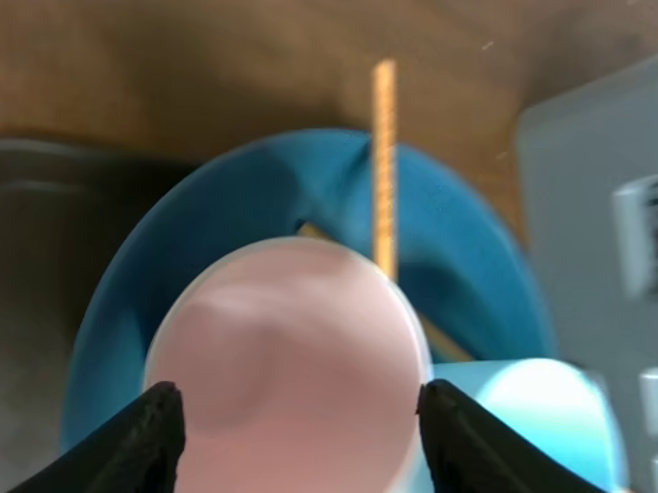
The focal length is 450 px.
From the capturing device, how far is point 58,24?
0.180 meters

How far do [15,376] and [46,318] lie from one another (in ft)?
0.072

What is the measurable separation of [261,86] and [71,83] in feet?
0.284

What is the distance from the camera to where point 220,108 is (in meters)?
0.209

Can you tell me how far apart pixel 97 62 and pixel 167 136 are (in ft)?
0.138

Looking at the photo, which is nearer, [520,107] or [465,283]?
[465,283]

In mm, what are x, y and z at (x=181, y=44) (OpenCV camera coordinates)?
(-69, -95, 205)

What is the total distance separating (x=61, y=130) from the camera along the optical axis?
173mm

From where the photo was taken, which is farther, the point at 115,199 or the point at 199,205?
the point at 115,199

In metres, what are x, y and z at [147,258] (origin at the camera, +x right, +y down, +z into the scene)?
(-0.057, 0.004, 0.136)

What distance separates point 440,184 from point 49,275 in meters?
0.166

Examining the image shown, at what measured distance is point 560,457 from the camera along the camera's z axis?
167mm

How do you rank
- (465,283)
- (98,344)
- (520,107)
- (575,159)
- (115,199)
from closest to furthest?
1. (98,344)
2. (115,199)
3. (465,283)
4. (575,159)
5. (520,107)

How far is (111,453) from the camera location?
62 millimetres

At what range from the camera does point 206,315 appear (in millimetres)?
122

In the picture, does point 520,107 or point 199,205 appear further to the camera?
point 520,107

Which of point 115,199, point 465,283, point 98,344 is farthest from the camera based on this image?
point 465,283

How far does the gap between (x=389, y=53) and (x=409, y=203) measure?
0.107 meters

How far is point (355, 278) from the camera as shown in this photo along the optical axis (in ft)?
0.428

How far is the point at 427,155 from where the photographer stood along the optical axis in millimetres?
269

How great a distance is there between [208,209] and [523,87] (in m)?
0.265

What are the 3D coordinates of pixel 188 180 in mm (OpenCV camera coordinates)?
(-46, -22, 143)

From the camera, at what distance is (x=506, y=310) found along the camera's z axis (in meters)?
0.223
